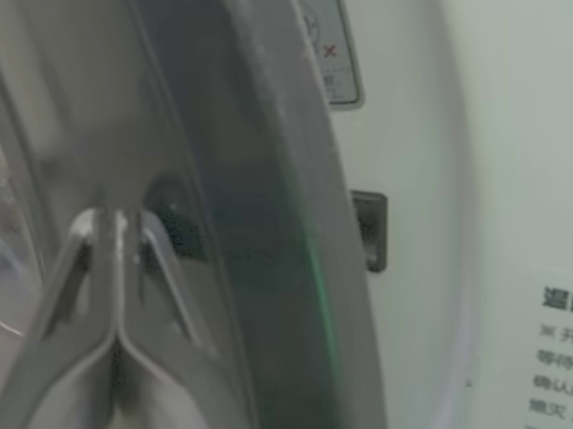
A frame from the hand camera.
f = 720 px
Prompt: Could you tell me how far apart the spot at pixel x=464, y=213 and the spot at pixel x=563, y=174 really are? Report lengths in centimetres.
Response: 2.3

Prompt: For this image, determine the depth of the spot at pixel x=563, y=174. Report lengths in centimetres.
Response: 15.3

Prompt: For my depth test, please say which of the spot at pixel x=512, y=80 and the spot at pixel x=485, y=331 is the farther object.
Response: spot at pixel x=485, y=331

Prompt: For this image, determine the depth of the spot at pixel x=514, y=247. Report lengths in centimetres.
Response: 16.3

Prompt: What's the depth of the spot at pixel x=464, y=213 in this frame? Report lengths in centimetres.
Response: 17.0

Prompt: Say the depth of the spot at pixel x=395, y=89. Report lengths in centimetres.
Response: 16.9

